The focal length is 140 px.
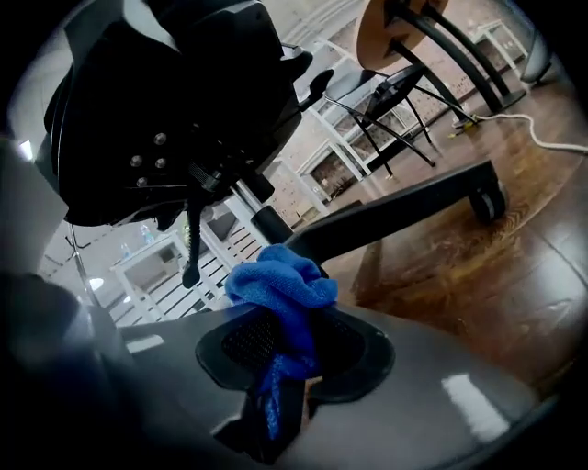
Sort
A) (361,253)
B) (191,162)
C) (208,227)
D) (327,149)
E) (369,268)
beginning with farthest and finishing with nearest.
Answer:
(327,149)
(208,227)
(361,253)
(369,268)
(191,162)

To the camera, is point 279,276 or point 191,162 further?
point 191,162

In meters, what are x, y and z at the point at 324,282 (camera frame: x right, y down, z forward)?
(0.021, 0.038, 0.096)

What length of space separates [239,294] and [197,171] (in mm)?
195

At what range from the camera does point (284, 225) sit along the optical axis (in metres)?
0.25

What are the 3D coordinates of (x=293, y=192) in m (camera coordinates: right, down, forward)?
(-0.045, -0.853, 3.027)

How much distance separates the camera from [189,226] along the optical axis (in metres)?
0.21

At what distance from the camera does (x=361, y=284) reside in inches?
10.14

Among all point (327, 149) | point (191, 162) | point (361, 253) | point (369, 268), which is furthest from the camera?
point (327, 149)

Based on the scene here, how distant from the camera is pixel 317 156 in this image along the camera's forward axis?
199.0 centimetres

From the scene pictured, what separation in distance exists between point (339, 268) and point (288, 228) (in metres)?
0.21

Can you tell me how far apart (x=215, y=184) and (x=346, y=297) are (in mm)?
314

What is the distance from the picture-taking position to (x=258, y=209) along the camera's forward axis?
247 millimetres

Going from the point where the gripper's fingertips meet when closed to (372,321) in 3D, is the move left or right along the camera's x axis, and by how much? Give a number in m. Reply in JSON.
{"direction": "right", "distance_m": 0.045}

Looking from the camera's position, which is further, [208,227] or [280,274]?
[208,227]

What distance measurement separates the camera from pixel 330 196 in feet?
8.76

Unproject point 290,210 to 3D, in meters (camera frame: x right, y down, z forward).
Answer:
(-0.114, -0.473, 3.265)

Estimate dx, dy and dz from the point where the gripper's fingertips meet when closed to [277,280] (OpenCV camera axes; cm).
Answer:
(-0.5, -1.9, -1.7)

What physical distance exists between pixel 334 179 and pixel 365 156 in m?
0.68

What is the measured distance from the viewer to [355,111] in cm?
60.7

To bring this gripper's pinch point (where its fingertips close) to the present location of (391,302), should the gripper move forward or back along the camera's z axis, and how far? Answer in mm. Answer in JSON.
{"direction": "forward", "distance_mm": 65}

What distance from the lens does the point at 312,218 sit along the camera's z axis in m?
2.21

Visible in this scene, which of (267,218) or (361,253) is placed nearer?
(267,218)

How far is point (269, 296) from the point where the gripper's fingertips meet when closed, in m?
0.02

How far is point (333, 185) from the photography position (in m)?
2.55

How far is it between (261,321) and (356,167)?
94.73 inches

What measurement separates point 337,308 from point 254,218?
0.21 m
